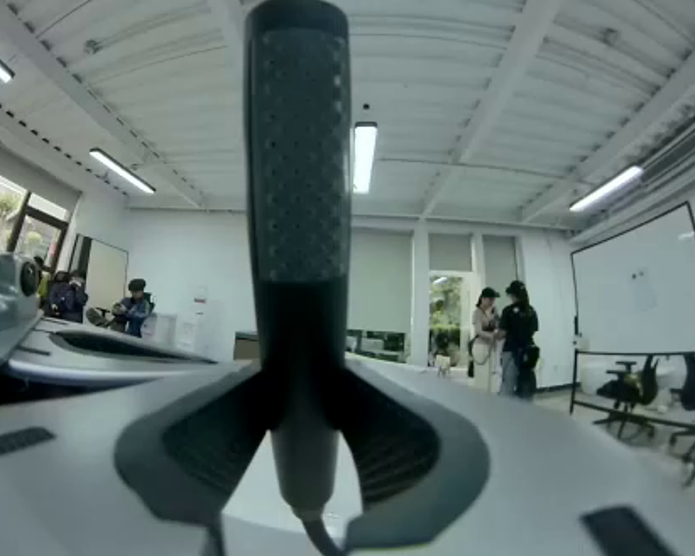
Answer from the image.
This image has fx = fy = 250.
How distant is the spot at (474, 240) from the spot at (169, 68)? Measure in meters. Roughly is fine. Just the number. -> 4.5
From the camera's point of view, is the spot at (474, 240) or the spot at (173, 100) farther away? -> spot at (474, 240)
Work out how far the spot at (416, 234) is from the camera's viewpoint. Measure in meters. Roughly is fine. Just the number. -> 4.0
Give me the depth of the spot at (169, 68). Measure in meters. Roughly is fine. Just the number. -> 1.3
Is the spot at (491, 259) more distant from the camera than 9 metres? True or false? -> False
